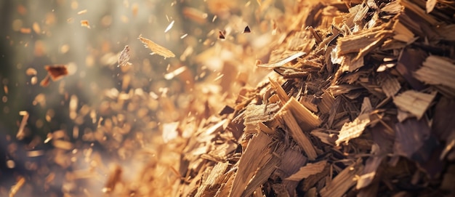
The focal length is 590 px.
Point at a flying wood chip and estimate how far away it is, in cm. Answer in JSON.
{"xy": [156, 48], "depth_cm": 63.2}
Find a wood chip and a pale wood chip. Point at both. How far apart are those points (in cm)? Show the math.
Wood chip: pixel (282, 61), depth ≈ 57.0 cm
Pale wood chip: pixel (298, 134), depth ≈ 49.9 cm
Offset across the image ≈ 6.6 cm
Depth offset = 57.0 - 49.9 = 7.1 cm
Total distance = √(offset across the image² + depth offset²) = √(6.6² + 7.1²) = 9.7 cm
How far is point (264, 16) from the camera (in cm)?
82.3
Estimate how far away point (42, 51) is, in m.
0.823
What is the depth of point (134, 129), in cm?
76.7
